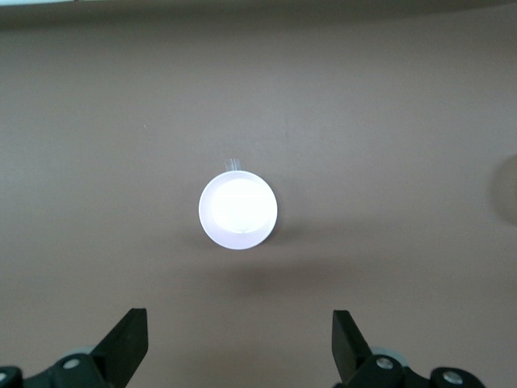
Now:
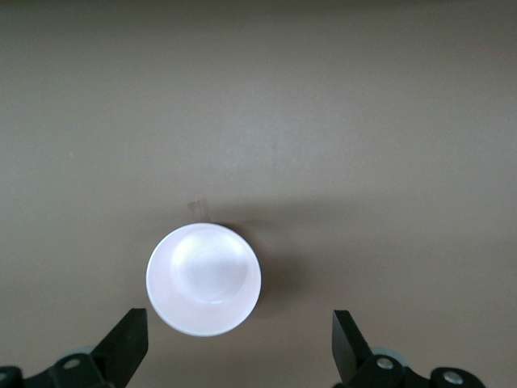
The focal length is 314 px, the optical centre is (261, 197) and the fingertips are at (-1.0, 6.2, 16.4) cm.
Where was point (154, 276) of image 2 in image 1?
[204, 207]
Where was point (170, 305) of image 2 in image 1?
[213, 229]
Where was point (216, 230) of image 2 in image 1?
[249, 179]
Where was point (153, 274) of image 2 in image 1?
[203, 206]
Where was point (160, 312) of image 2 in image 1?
[206, 231]
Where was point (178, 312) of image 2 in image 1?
[217, 233]
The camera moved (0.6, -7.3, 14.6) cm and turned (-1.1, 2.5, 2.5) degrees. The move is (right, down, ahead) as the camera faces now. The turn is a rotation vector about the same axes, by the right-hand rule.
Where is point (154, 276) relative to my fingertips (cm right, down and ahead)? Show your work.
Match in image 1: (204, 207)
Lens distortion: small
Corrected for the turn = (204, 207) rotated by (1.1, -2.5, -2.5) degrees = (190, 204)
Parallax in y = 204 − 276 = -72 px
Pixels from centre = 204 − 197 = 7 px
Depth = (focal length × move down − pixels from centre × move ahead) / parallax = (314 × (-7.3) − 7 × 14.6) / (-72) = (-2292.2 − 102.2) / (-72) = -2394.4 / (-72) = 33.3 cm
Right of the camera = (x − centre x) × depth / focal length = (154 − 261) × 33.3 / 314 = -11.3 cm
Down from the camera = (y − centre y) × depth / focal length = (276 − 197) × 33.3 / 314 = 8.4 cm
From the fingertips = (right, down, depth) − fingertips = (-11.3, 8.4, 33.3) − (-1.0, 6.2, 16.4) = (-10.3, 2.2, 16.9) cm
Would closing now pinch that exact spot? no
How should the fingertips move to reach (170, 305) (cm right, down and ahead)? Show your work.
Match in image 1: (213, 229)
Lens distortion: small
Corrected for the turn = (213, 229) rotated by (1.1, -2.5, -2.5) degrees = (200, 226)
Parallax in y = 226 − 305 = -79 px
Pixels from centre = 226 − 197 = 29 px
Depth = (focal length × move down − pixels from centre × move ahead) / parallax = (314 × (-7.3) − 29 × 14.6) / (-79) = (-2292.2 − 423.4) / (-79) = -2715.6 / (-79) = 34.4 cm
Right of the camera = (x − centre x) × depth / focal length = (170 − 261) × 34.4 / 314 = -10.0 cm
Down from the camera = (y − centre y) × depth / focal length = (305 − 197) × 34.4 / 314 = 11.8 cm
From the fingertips = (right, down, depth) − fingertips = (-10.0, 11.8, 34.4) − (-1.0, 6.2, 16.4) = (-9.0, 5.6, 18.0) cm
Would closing now pinch that exact spot? no
